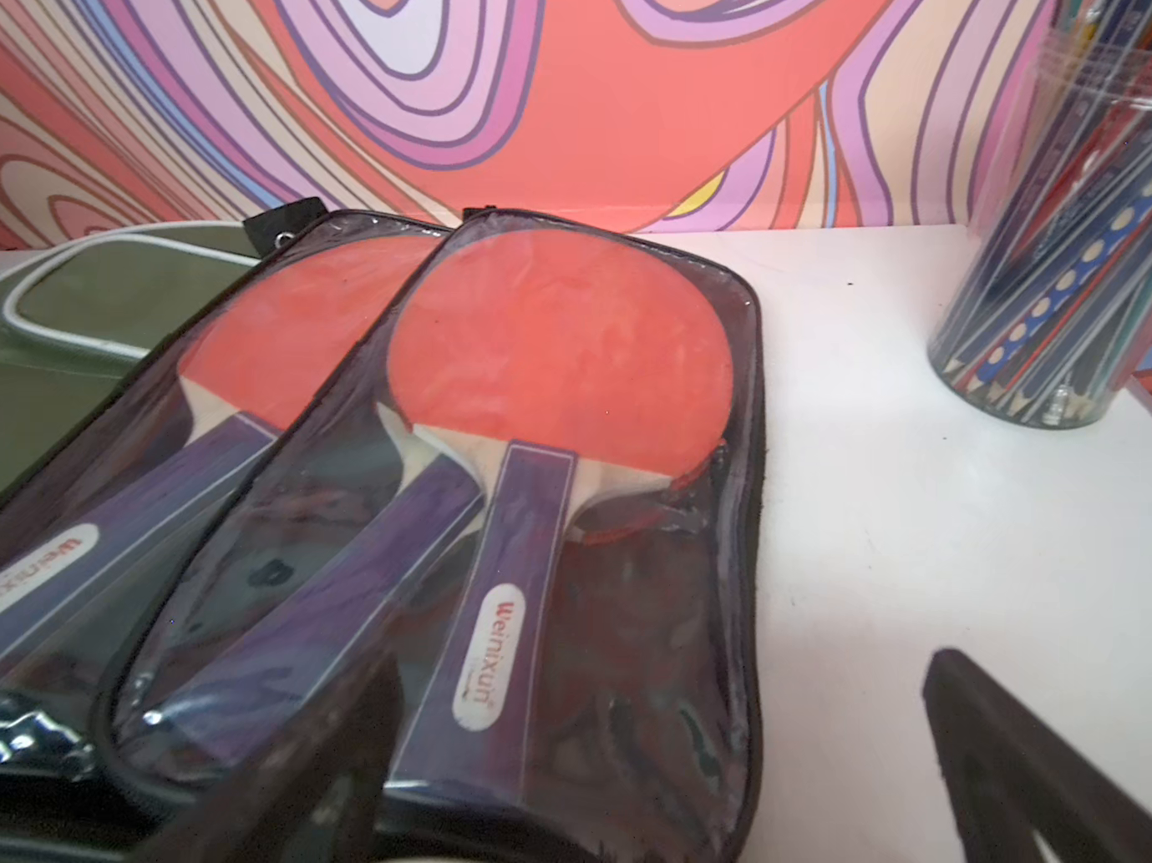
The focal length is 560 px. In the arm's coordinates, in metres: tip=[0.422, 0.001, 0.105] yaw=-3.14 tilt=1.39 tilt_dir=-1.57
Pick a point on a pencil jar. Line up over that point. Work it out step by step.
Pencil jar: at (1139, 138)
Going straight down, the gripper lands at: (655, 820)
Error right in the picture ~ 0.167 m
Error up in the picture ~ 0.159 m
Picture right, in the arm's axes = (cos(yaw), sin(yaw)) = (cos(-3.14), sin(-3.14)) = (-1.000, -0.002)
Picture up, in the arm's axes = (-sin(yaw), cos(yaw)) = (0.002, -1.000)
Move = error right * picture right + error up * picture up = 0.167 * (-1.000, -0.002) + 0.159 * (0.002, -1.000) = (-0.167, -0.159) m
New position = tip + move = (0.422, 0.001) + (-0.167, -0.159) = (0.255, -0.158) m
Length of the move = sqrt((-0.167)**2 + (-0.159)**2) = 0.231 m
Lined up to begin with (within 0.02 m)? 0.231 >= 0.02, so no
